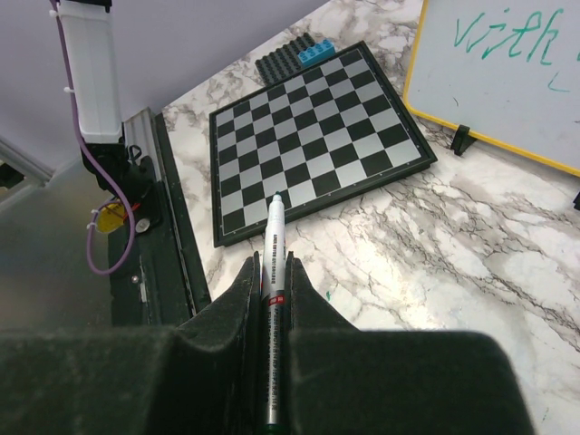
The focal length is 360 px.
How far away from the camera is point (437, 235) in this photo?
408 millimetres

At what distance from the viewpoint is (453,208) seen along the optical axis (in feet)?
1.370

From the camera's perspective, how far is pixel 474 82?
0.420 m

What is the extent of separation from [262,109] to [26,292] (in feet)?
1.790

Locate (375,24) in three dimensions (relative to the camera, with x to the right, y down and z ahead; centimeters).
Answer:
(16.0, -37.4, 67.9)

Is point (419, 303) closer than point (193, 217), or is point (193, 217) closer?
point (419, 303)

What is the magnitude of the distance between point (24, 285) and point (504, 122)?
0.826 m

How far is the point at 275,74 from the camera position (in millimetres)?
706

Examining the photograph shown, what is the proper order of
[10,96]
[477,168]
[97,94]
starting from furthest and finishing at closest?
[10,96], [97,94], [477,168]

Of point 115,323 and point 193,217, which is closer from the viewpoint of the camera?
point 115,323

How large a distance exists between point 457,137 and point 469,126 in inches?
0.80

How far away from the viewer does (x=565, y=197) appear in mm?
376

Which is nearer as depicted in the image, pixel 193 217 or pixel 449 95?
pixel 449 95

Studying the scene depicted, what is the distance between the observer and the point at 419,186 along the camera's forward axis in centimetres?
45.2

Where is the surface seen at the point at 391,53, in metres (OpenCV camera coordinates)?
(0.171, -0.288, 0.615)

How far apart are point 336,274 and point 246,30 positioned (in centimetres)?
64.4

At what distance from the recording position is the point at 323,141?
0.530 m

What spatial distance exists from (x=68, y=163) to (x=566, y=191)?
97.2cm

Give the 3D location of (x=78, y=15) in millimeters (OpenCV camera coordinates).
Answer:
(-255, -242, 418)

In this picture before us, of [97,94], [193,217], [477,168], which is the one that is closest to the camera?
[477,168]

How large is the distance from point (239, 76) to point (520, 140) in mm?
572

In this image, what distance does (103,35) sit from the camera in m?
0.448

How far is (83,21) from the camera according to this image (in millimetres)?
426
